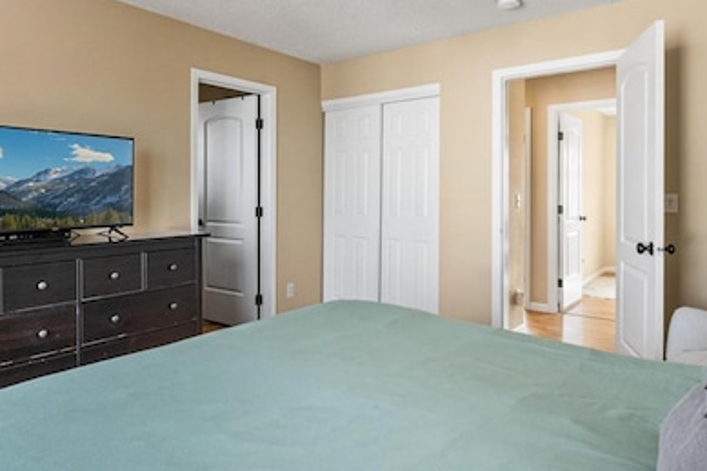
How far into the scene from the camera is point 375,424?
46.3 inches

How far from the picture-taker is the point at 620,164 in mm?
3531

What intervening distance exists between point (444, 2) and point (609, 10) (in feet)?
3.54

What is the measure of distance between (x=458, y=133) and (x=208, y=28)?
81.3 inches

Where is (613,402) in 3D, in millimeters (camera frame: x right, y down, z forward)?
(612, 395, 1377)

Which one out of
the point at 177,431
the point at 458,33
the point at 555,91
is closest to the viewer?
the point at 177,431

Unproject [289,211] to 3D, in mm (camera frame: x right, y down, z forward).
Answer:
(-581, -218, 4593)

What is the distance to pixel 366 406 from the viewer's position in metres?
1.27

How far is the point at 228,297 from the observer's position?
15.2 feet

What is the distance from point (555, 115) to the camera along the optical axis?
5.47 metres

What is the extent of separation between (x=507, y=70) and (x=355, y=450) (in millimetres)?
3439

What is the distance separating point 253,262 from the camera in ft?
14.7

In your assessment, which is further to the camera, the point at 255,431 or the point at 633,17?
the point at 633,17

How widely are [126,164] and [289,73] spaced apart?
2052 mm

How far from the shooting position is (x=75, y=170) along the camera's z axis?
2605 millimetres

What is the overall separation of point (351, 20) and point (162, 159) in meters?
1.64

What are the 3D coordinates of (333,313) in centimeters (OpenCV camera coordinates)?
(-9, 30, 211)

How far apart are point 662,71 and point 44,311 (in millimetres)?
3263

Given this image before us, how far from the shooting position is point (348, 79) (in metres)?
4.70

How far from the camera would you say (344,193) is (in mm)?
4867

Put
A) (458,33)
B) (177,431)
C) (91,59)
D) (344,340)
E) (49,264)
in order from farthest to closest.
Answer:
(458,33), (91,59), (49,264), (344,340), (177,431)

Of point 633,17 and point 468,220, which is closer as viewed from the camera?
point 633,17
